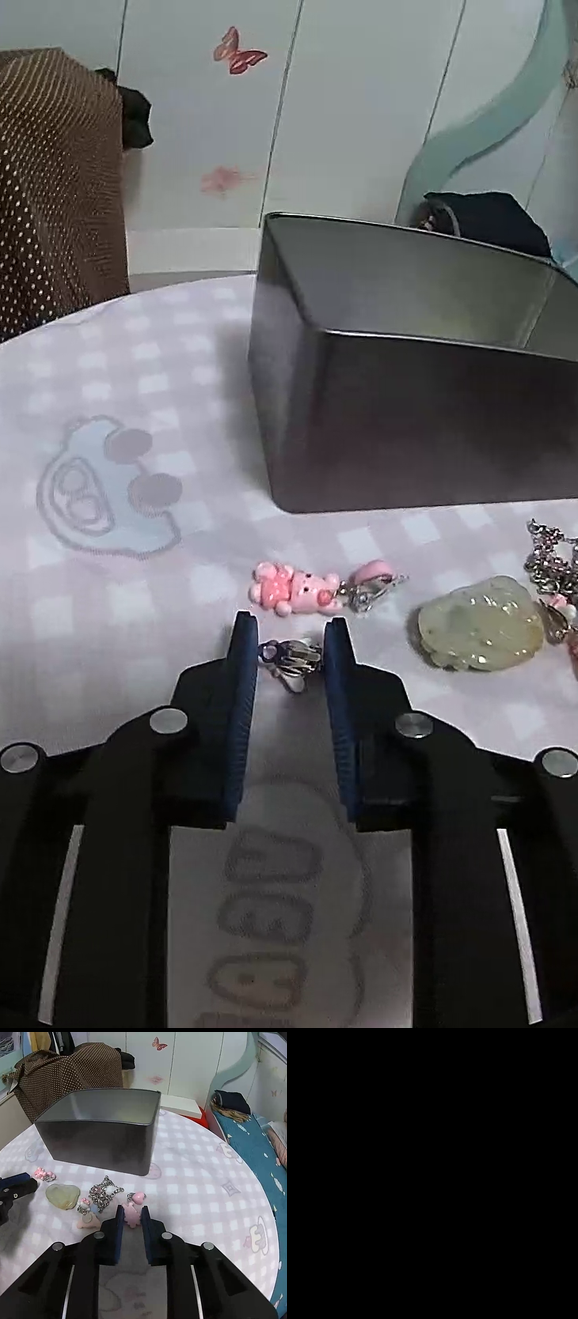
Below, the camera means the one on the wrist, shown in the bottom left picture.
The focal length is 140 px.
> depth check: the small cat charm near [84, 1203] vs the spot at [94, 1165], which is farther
The spot at [94, 1165]
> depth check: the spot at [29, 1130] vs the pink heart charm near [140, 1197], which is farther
The spot at [29, 1130]
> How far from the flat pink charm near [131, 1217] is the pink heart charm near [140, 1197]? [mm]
23 mm
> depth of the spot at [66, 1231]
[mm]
112 mm
